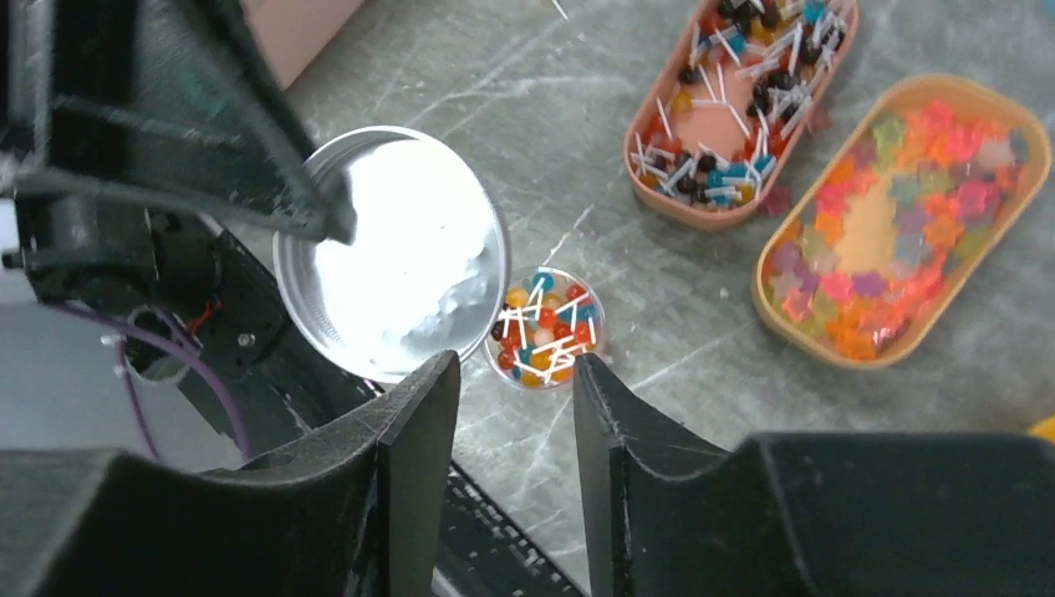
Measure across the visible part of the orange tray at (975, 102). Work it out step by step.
True size: about 19.4 cm
Edge pixels: (800, 347), (998, 95)
Size in the image = sqrt((998 - 800)^2 + (347 - 95)^2) = 320 px
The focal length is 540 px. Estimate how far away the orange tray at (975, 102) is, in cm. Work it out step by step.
Depth = focal length * true size / size in the image = 540 * 19.4 / 320 = 32.7 cm
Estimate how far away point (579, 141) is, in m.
0.427
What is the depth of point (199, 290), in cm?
44.7
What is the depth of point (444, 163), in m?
0.173
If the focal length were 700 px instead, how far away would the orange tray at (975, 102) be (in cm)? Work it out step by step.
Depth = focal length * true size / size in the image = 700 * 19.4 / 320 = 42.4 cm
